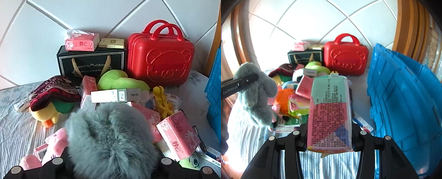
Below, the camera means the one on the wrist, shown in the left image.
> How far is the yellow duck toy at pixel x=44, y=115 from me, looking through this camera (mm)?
421
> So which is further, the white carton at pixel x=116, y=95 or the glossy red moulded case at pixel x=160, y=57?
glossy red moulded case
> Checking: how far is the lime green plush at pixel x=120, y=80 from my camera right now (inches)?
19.8
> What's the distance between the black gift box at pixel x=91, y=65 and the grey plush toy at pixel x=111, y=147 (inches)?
20.6
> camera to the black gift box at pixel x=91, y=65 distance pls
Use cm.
57.0
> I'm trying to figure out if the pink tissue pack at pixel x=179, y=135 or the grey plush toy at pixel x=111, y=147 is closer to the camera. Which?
grey plush toy
